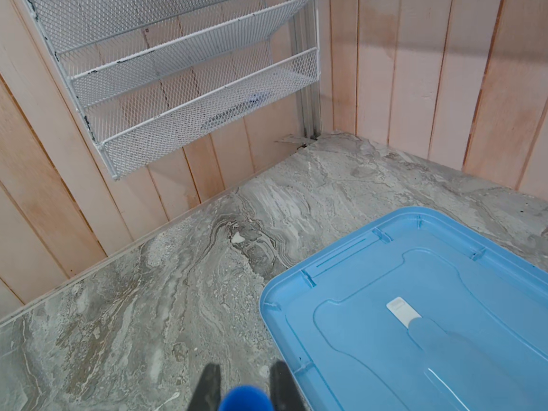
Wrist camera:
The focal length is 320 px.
Question: Looking at this photo, is point (165, 326) farther from the camera than point (87, 247)? Answer yes or no.
Answer: No

Question: Tell me how much more distant point (334, 145) is than point (522, 403). [cm]
Answer: 33.4 centimetres

Question: please estimate depth for point (194, 0)
[cm]
Answer: 40.2 centimetres

